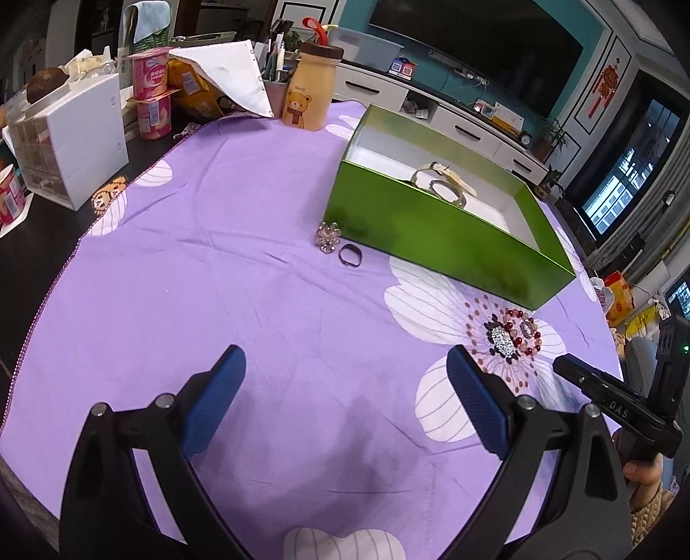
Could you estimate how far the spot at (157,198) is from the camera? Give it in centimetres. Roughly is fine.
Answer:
approximately 20cm
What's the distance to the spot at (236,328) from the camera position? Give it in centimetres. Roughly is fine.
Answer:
approximately 16cm
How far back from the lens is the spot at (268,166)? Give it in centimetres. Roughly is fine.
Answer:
approximately 27cm
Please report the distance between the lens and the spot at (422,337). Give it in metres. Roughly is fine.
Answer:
approximately 0.20m
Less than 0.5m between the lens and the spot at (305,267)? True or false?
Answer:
true
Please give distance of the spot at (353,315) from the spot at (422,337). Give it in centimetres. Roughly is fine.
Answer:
approximately 6cm
